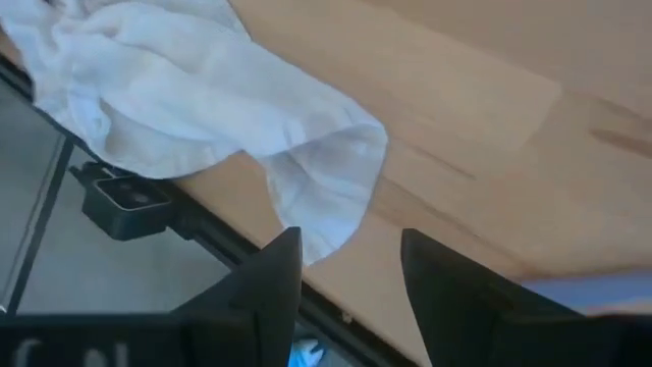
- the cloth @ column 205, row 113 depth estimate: 20.7 centimetres
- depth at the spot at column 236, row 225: 26.6 centimetres
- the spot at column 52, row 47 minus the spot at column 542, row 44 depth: 10.6 centimetres
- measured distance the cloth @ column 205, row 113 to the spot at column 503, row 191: 18.7 centimetres
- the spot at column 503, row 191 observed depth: 19.3 centimetres
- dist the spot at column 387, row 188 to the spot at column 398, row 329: 9.6 centimetres
